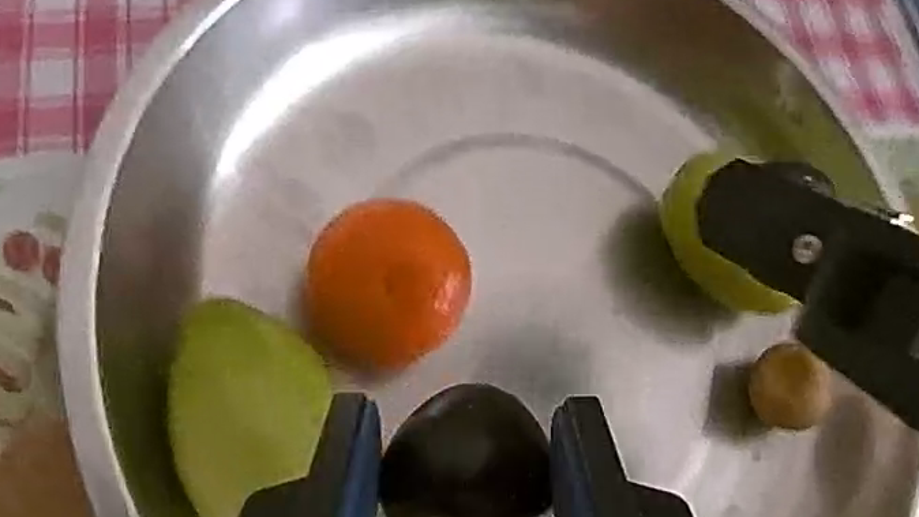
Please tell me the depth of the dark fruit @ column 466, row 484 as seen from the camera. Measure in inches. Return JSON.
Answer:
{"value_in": 5}
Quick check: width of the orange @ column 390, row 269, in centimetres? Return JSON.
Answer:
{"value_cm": 4}
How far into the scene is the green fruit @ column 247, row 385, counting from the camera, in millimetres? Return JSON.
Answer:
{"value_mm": 154}
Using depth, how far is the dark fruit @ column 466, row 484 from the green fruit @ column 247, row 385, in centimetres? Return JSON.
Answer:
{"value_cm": 6}
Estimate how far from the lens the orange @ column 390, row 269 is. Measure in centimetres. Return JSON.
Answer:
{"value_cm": 18}
